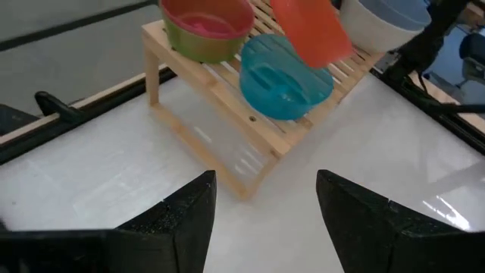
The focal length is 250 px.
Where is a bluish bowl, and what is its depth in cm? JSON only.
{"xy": [292, 91], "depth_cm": 28.5}
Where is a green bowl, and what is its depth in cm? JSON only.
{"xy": [204, 49], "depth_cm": 29.9}
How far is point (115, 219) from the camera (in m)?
0.350
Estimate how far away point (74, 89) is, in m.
1.469
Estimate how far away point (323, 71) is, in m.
0.302
